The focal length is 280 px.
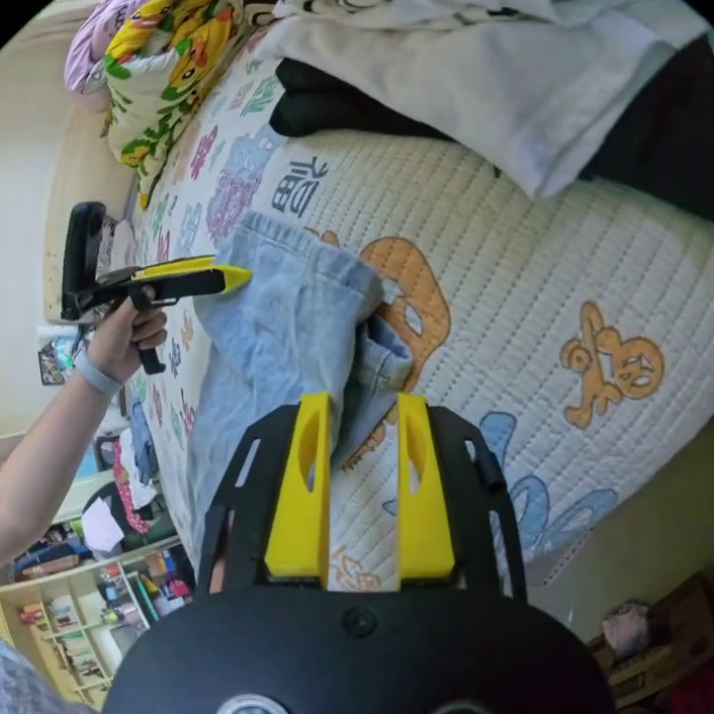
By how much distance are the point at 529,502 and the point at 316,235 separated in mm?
230

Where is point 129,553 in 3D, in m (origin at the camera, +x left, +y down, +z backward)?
(1.776, 1.398, -1.415)

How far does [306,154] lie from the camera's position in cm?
22.9

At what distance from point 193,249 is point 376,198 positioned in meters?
0.361

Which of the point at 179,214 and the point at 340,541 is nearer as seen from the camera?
the point at 340,541

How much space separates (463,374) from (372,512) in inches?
4.60

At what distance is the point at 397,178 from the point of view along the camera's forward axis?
0.168 m

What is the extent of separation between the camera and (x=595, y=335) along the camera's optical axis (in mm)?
102

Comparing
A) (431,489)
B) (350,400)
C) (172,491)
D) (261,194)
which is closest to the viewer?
(431,489)

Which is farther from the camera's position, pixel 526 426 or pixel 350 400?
pixel 350 400

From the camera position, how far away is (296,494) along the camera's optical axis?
7.1 cm

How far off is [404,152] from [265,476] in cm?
20.2

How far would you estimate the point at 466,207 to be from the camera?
0.140 m

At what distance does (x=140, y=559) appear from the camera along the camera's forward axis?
145.1 cm

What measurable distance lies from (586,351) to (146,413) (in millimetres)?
1146

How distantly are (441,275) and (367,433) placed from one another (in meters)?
0.108

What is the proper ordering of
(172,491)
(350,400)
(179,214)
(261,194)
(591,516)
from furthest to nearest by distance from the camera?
(172,491), (179,214), (261,194), (350,400), (591,516)

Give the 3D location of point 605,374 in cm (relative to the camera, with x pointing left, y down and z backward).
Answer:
(-11.2, 0.3, -10.0)

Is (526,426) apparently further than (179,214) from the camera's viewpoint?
No

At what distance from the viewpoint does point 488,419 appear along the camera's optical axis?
136 millimetres

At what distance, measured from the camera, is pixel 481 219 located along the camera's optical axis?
0.442 feet

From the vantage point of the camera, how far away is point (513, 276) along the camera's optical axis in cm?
12.6

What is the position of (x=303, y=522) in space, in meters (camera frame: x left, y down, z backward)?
(0.014, 0.041, -0.064)
